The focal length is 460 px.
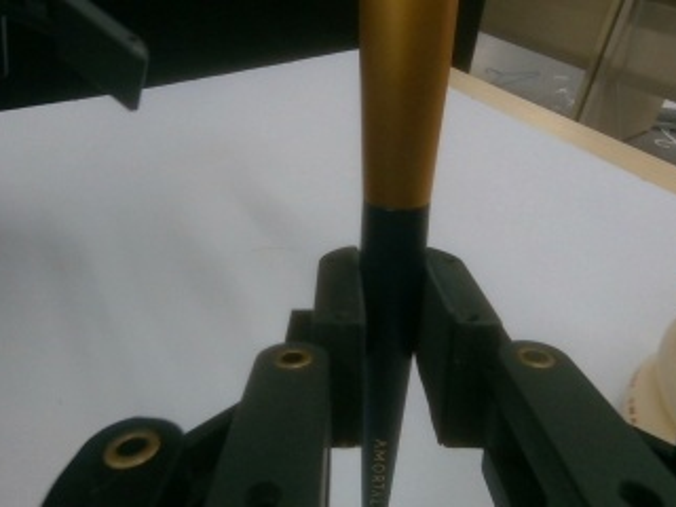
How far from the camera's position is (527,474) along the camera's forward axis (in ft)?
0.208

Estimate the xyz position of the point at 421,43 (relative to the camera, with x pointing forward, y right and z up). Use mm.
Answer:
(66, 12, 31)

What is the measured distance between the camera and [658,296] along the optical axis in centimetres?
27.5

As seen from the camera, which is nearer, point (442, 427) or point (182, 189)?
point (442, 427)

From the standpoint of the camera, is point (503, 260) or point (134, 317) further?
point (503, 260)

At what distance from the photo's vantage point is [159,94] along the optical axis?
0.481 m

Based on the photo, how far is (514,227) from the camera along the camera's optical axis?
326mm

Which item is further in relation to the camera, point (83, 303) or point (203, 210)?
point (203, 210)

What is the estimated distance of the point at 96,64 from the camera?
17.1 centimetres

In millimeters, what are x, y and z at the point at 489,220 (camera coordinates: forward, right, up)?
(331, 110, 24)

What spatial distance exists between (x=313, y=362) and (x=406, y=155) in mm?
37

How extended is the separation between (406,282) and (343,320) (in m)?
0.019

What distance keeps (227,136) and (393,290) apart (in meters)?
0.364

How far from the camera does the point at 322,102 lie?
479 millimetres

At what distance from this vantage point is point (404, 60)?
68 millimetres

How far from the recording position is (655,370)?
0.622 ft

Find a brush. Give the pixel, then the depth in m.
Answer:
(404, 117), 0.072 m

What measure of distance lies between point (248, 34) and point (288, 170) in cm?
53.3
